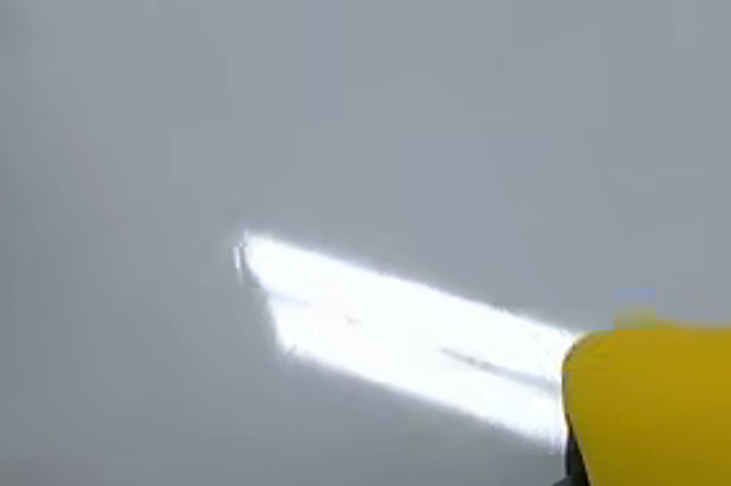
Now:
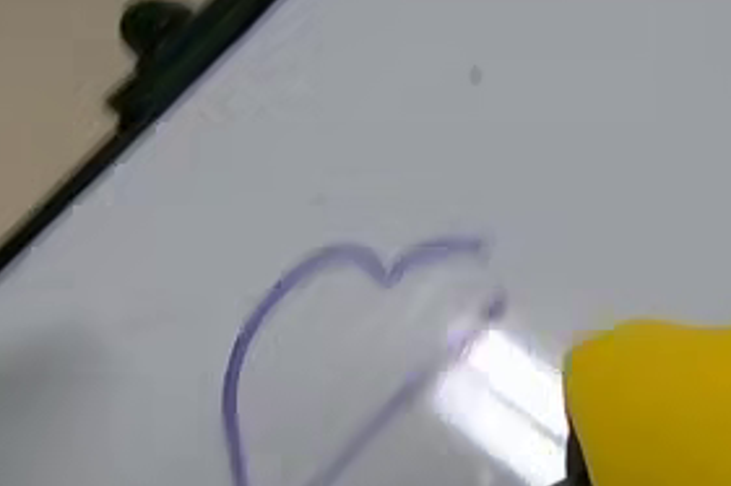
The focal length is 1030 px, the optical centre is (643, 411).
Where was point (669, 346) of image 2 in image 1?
moved
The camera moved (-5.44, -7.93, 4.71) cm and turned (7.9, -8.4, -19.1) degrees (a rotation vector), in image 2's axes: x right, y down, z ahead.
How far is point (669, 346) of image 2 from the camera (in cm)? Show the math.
Same point in image 1: it moved, so can't triangulate
Estimated depth: about 10.5 cm
